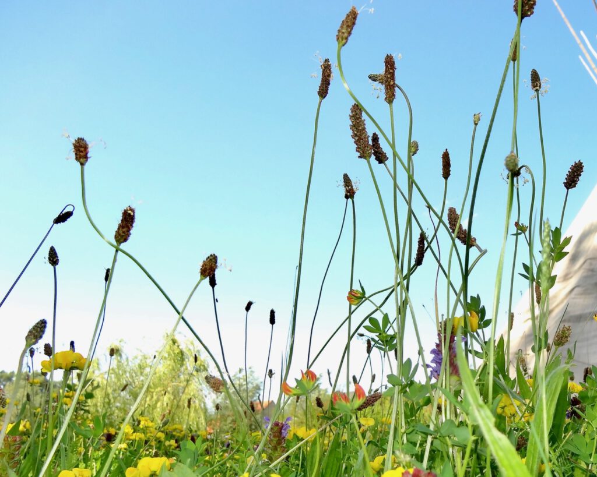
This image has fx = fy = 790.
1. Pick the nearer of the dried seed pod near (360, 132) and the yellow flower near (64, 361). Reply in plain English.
The dried seed pod, it seems.
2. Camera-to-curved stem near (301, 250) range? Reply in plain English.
The depth is 47.9 cm.
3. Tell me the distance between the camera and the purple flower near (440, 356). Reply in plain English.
The camera is 40.8 cm from the purple flower near (440, 356).
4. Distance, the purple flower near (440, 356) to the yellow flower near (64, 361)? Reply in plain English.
Estimated: 23.9 cm.
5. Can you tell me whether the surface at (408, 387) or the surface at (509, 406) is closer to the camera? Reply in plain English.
It's the surface at (408, 387).
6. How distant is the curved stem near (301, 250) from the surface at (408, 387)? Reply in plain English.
I get 12.6 cm.
